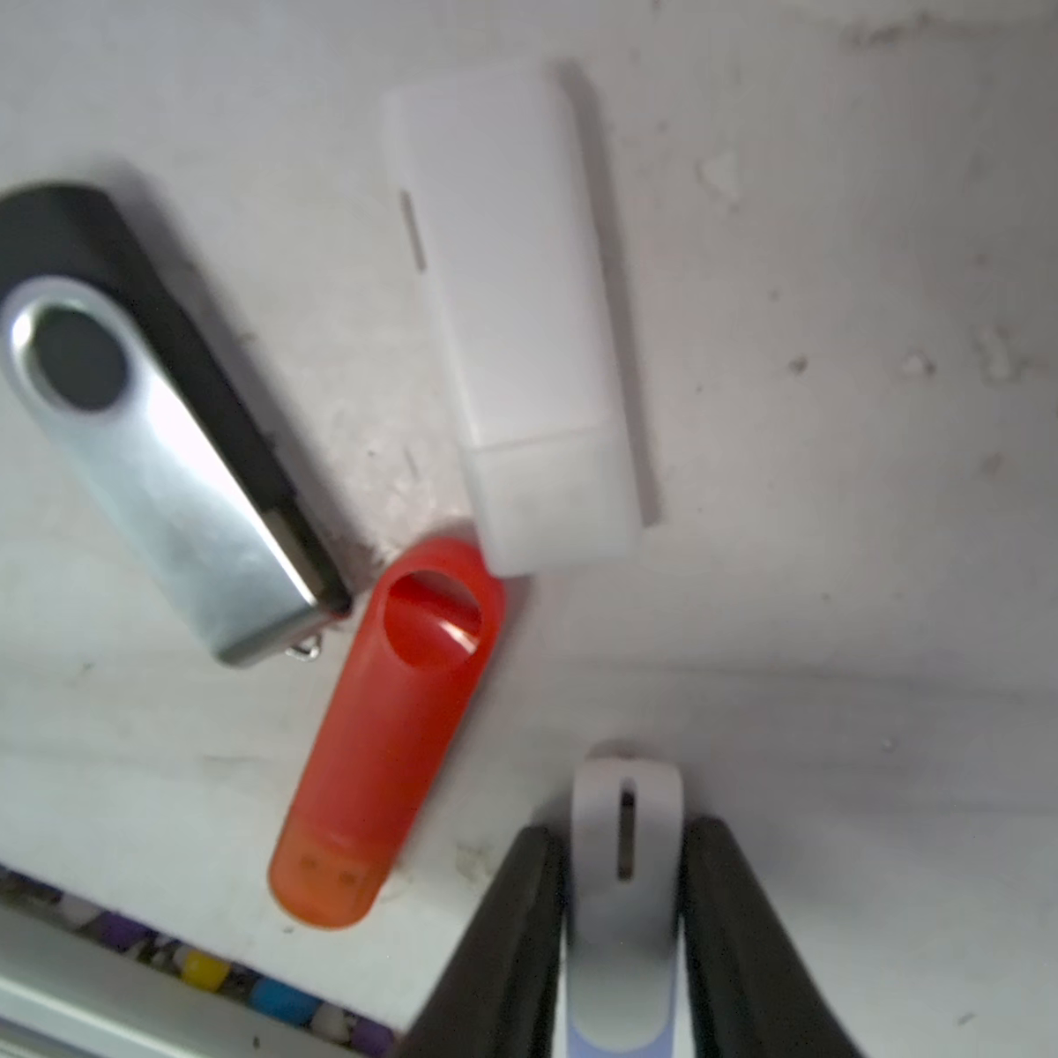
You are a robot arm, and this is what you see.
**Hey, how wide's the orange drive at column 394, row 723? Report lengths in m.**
0.017

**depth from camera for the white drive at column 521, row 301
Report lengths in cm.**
6.8

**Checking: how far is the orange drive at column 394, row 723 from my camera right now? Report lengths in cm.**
8.1

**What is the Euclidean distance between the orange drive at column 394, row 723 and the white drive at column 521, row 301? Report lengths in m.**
0.054

